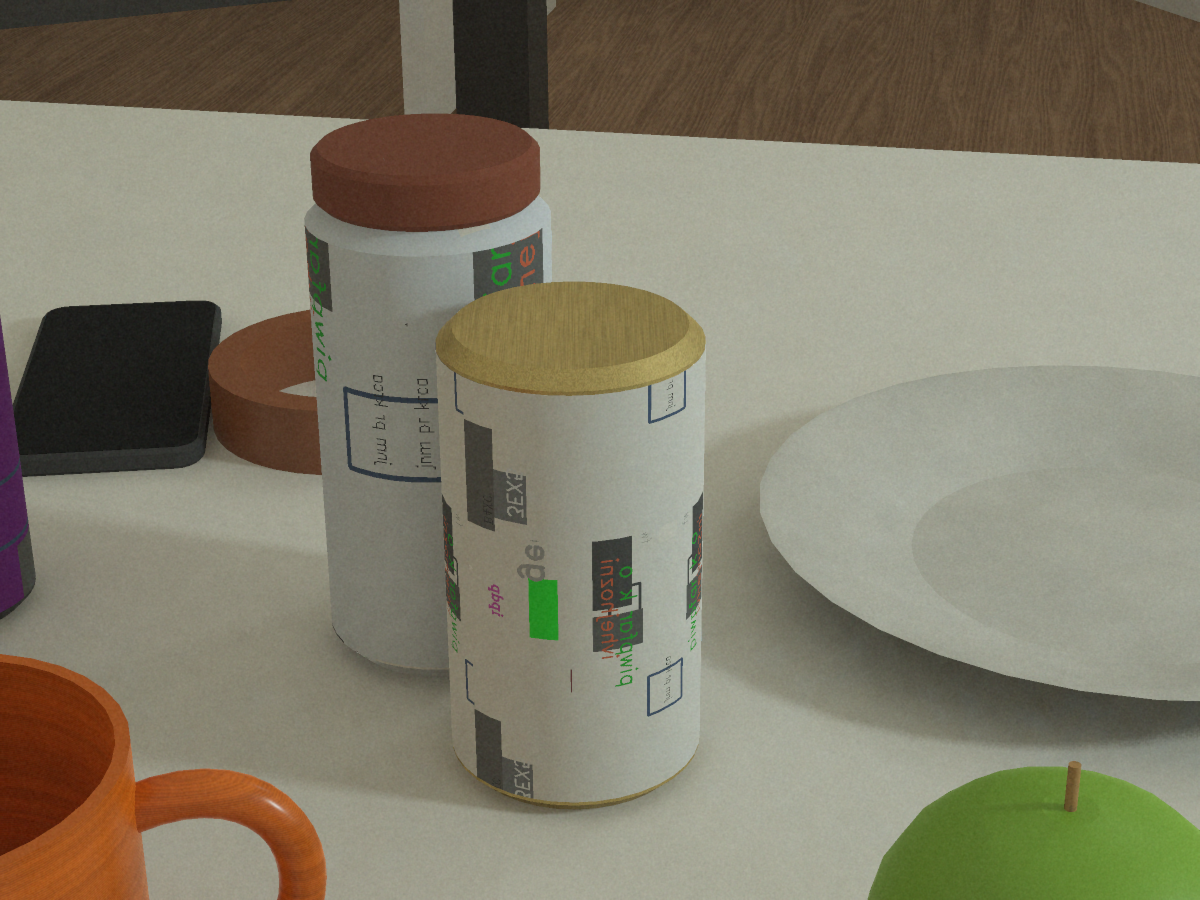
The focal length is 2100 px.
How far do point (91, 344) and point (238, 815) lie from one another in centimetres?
41.4

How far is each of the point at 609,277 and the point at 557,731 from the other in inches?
15.59

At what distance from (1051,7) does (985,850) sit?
3.714m

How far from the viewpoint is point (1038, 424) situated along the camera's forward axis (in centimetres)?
72.3

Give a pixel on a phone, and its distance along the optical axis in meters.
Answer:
[117,388], 0.765 meters

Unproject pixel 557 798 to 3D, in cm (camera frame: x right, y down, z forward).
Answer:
(-1.1, 8.8, 53.0)

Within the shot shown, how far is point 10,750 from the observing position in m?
0.457

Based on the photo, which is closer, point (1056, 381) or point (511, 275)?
point (511, 275)

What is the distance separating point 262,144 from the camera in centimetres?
107.1

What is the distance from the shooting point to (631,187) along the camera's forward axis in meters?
1.003

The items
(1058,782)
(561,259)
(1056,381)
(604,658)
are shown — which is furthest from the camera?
(561,259)

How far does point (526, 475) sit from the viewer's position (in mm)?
494

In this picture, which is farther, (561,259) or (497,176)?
(561,259)

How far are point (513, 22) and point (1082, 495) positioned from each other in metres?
1.560

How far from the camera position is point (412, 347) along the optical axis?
547 mm

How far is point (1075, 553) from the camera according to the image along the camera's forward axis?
65.3 centimetres

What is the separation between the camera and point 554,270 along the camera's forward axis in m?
0.899

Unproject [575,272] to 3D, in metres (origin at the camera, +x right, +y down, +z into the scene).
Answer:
(-0.010, -0.076, 0.897)
